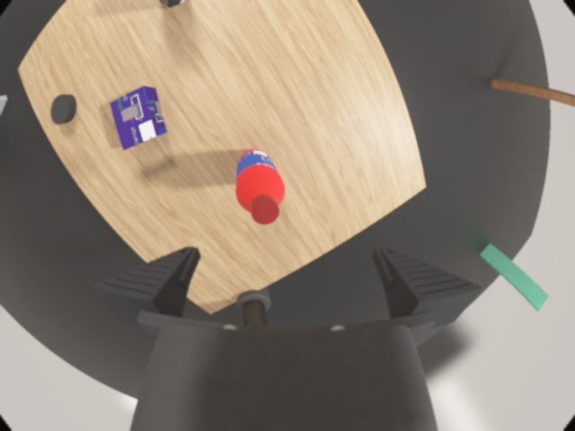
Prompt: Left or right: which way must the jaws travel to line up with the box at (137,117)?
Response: left

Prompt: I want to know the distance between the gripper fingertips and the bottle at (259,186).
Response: 0.147 m

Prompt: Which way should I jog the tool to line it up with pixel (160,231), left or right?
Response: left

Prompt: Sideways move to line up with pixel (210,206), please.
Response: left by 0.152 m

